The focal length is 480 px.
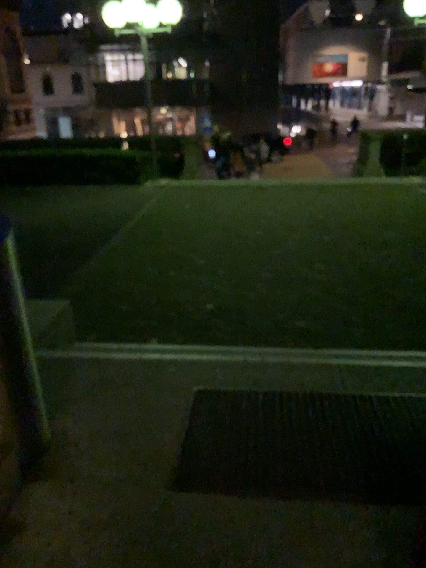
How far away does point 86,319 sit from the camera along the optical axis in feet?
14.2

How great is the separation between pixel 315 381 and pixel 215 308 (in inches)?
79.8

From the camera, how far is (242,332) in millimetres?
4066

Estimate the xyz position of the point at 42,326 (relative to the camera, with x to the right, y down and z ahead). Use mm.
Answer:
(-1197, 341, 3389)

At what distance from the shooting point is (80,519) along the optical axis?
1771mm

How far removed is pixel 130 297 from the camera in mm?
4785

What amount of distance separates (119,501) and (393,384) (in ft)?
4.93

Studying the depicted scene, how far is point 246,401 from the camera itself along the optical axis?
2432 mm

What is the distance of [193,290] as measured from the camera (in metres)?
4.93

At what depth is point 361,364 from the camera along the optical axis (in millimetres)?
2734

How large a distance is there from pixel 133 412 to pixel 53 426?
0.38 m

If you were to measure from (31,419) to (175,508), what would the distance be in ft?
2.41

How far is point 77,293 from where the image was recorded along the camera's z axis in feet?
16.1

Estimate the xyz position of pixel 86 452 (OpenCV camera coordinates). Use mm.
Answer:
(-555, 773, 2127)

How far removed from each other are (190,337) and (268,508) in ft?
7.44

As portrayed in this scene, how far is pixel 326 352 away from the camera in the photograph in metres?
2.92

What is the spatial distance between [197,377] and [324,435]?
2.64ft

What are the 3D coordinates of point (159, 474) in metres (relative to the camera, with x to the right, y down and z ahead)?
(-0.22, 0.81, 1.98)
